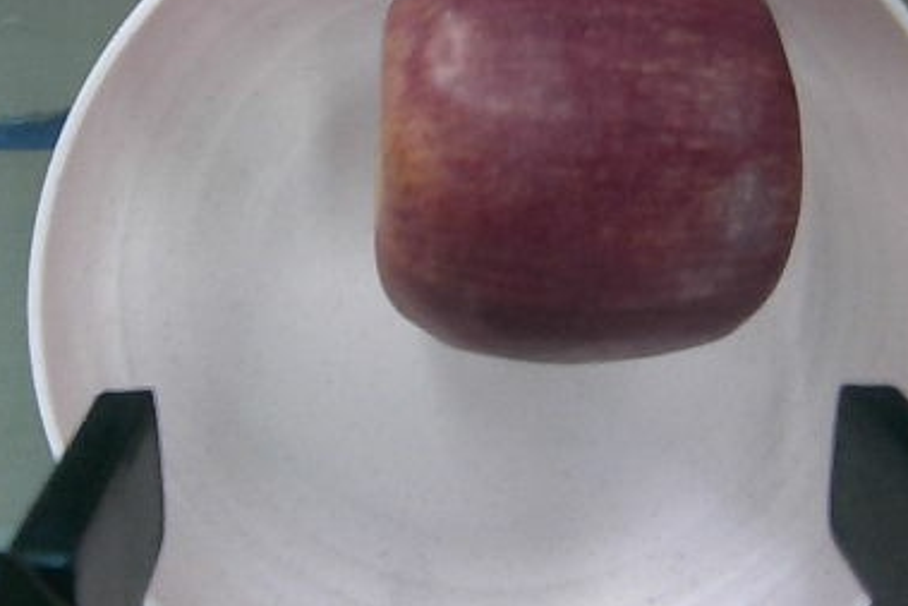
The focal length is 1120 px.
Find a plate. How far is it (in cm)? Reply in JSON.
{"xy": [427, 535], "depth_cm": 25.5}
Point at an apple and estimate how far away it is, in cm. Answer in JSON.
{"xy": [592, 166], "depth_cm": 16.1}
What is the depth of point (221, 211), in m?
0.239
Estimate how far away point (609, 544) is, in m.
0.256
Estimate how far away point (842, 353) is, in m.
0.245
